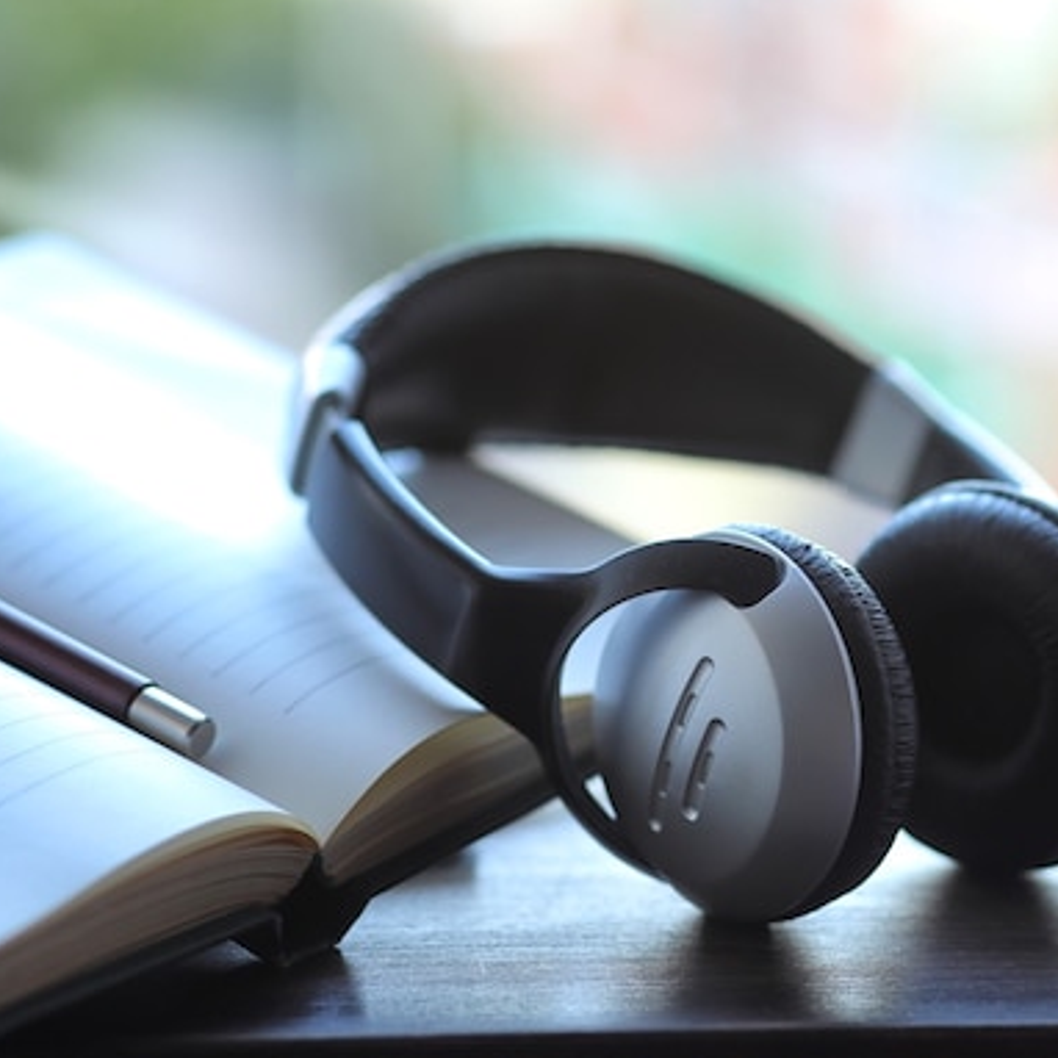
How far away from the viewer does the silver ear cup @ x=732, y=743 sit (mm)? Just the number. 565
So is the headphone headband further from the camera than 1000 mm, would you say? no
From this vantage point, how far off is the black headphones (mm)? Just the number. 562
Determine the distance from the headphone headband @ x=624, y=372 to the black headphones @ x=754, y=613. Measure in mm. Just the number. 180
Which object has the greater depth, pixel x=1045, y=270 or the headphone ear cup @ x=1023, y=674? pixel x=1045, y=270
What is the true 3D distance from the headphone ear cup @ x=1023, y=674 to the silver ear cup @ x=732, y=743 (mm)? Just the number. 64
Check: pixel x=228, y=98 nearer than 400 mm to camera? no
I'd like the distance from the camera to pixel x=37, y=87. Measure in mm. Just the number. 862
